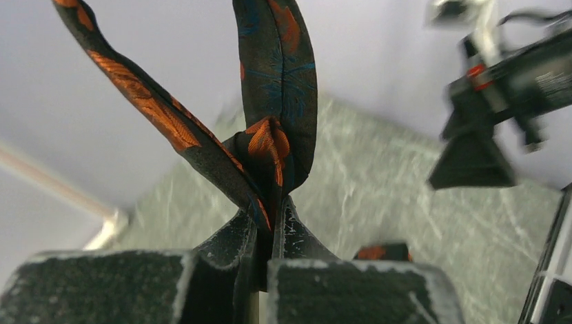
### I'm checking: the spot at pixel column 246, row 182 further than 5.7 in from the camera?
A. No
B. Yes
A

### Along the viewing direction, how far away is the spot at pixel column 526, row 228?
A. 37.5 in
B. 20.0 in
B

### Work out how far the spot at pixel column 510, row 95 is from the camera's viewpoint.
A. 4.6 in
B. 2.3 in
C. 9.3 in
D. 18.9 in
C

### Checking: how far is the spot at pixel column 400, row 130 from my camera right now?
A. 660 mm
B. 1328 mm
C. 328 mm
A

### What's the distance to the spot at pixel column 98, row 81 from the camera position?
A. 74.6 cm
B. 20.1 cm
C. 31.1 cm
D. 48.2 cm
D

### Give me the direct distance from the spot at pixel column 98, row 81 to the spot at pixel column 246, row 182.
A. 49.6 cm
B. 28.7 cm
A

